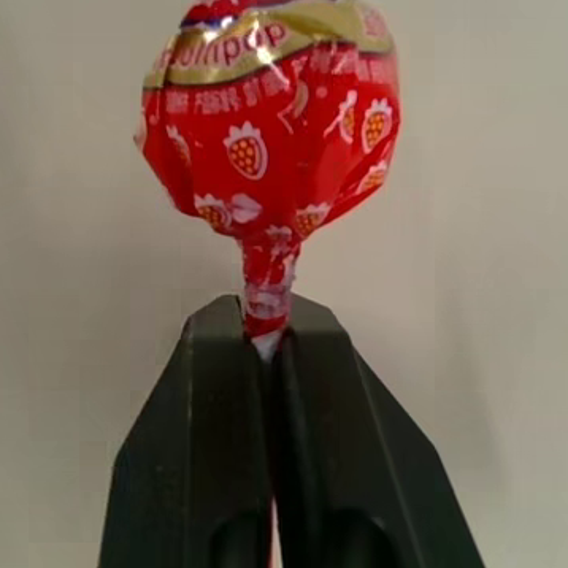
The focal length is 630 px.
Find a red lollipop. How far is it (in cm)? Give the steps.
Position in the image: (272, 105)
Edge pixels: (156, 65), (358, 205)
Apparent span = √((358 - 156)² + (205 - 65)²) = 246 px
Actual span ≈ 2.8 cm
Depth = focal length × actual span / apparent span = 630 × 2.8 / 246 = 7.2 cm
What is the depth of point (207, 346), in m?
0.076
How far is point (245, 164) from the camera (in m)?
0.068
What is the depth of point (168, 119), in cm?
7.0
